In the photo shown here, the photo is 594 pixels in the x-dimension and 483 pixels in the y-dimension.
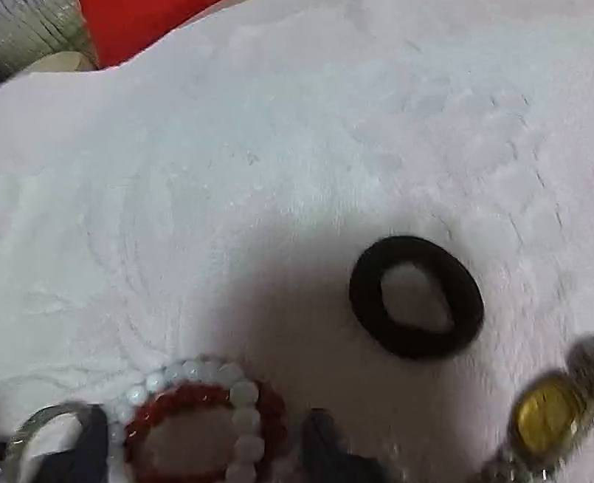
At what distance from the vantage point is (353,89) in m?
0.24

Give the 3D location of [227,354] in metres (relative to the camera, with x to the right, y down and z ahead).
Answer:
(-0.027, 0.044, 0.172)

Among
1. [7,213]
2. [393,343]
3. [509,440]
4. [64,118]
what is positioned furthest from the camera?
[64,118]

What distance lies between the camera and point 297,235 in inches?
7.61

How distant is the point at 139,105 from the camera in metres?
0.36

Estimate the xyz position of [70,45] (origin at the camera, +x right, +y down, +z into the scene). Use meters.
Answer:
(-0.467, -0.449, 0.841)

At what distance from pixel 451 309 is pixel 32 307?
0.25 metres

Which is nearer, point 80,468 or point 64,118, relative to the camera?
point 80,468

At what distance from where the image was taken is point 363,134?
21.4cm

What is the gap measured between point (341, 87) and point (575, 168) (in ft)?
0.44

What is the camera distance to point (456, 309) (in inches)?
5.73

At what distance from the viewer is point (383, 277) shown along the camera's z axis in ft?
0.54

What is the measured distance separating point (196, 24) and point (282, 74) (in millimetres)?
221

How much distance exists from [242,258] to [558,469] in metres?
0.15

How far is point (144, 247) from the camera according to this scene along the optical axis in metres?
0.23

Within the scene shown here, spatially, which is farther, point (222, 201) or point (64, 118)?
point (64, 118)

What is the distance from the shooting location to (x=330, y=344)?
15.9 cm

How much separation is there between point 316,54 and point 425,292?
0.18 m

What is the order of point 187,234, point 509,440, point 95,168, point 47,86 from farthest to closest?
point 47,86 > point 95,168 > point 187,234 > point 509,440

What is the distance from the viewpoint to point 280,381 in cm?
15.7

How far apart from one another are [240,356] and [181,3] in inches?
21.86

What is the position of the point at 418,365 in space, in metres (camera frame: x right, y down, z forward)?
(0.041, 0.039, 0.143)

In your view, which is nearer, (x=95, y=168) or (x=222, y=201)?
(x=222, y=201)
